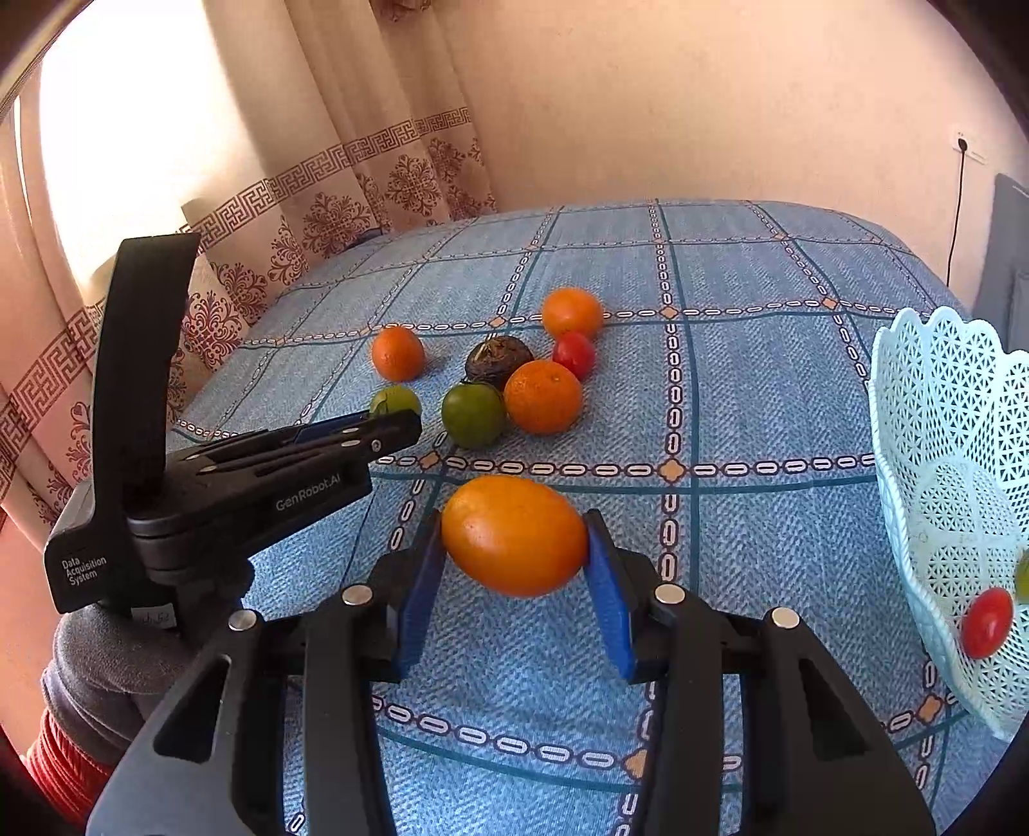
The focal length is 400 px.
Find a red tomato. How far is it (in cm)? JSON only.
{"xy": [573, 349], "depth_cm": 22.1}
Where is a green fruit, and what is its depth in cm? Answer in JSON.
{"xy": [473, 413], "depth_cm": 19.8}
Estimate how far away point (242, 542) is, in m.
0.090
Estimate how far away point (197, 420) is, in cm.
31.8
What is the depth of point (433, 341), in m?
0.299
